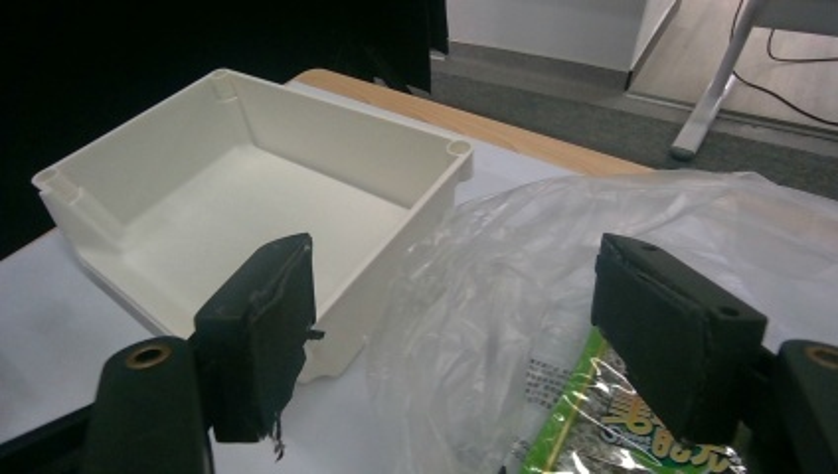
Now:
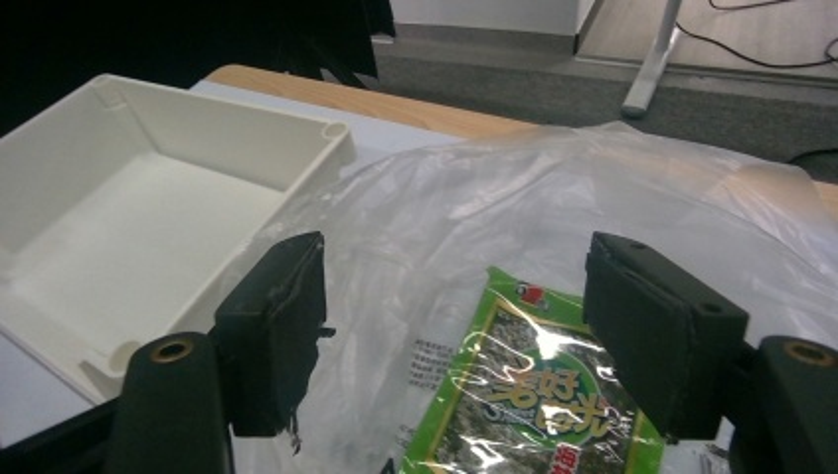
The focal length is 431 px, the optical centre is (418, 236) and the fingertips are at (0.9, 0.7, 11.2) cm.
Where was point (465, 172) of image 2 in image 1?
[611, 204]
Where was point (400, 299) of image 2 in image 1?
[520, 315]
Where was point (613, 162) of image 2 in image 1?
[750, 211]
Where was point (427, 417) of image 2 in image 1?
[544, 431]
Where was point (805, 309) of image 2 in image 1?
out of view
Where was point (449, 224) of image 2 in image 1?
[590, 250]
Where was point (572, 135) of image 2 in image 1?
[715, 180]
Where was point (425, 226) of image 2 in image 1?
[566, 249]
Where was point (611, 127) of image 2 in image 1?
[745, 176]
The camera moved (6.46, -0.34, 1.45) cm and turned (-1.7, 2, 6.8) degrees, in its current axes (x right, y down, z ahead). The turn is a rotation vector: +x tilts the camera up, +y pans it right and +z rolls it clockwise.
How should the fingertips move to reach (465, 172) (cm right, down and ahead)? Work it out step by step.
Same point in image 1: (611, 204)
Lens distortion: small
With the camera's turn undone = (611, 204) rotated by (1.7, -2, -6.8) degrees = (588, 170)
Shift in x = 588 - 465 = 123 px
Pixels from centre = 588 - 418 = 170 px
Depth = (focal length * move right - pixels from centre * move ahead) / shift = (431 * 6.46 - 170 * 1.45) / 123 = (2784.26 - 246.5) / 123 = 2537.76 / 123 = 20.6 cm
Right of the camera = (x - centre x) * depth / focal length = (465 - 418) * 20.6 / 431 = 2.2 cm
Down from the camera = (y - centre y) * depth / focal length = (172 - 236) * 20.6 / 431 = -3.1 cm
Offset = (right, down, depth) - fingertips = (2.2, -3.1, 20.6) - (0.9, 0.7, 11.2) = (1.3, -3.8, 9.4) cm
Between the fingers? no
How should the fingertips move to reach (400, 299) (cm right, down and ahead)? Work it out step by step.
Same point in image 1: (520, 315)
Lens distortion: small
With the camera's turn undone = (520, 315) rotated by (1.7, -2, -6.8) degrees = (512, 290)
Shift in x = 512 - 400 = 112 px
Pixels from centre = 512 - 418 = 94 px
Depth = (focal length * move right - pixels from centre * move ahead) / shift = (431 * 6.46 - 94 * 1.45) / 112 = (2784.26 - 136.3) / 112 = 2647.96 / 112 = 23.6 cm
Right of the camera = (x - centre x) * depth / focal length = (400 - 418) * 23.6 / 431 = -1.0 cm
Down from the camera = (y - centre y) * depth / focal length = (299 - 236) * 23.6 / 431 = 3.4 cm
Offset = (right, down, depth) - fingertips = (-1.0, 3.4, 23.6) - (0.9, 0.7, 11.2) = (-1.9, 2.7, 12.4) cm
Between the fingers? no
